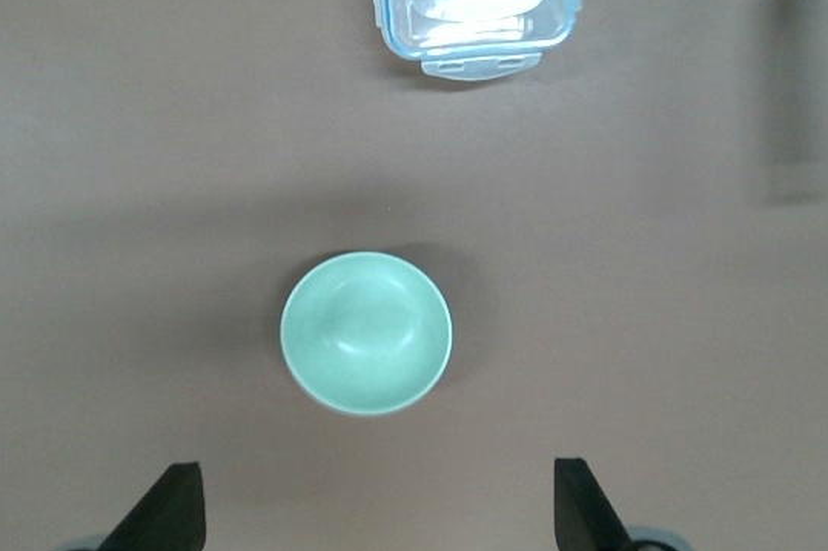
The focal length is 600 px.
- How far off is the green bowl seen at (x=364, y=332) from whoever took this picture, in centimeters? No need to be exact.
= 51
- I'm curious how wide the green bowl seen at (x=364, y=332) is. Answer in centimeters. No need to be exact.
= 14
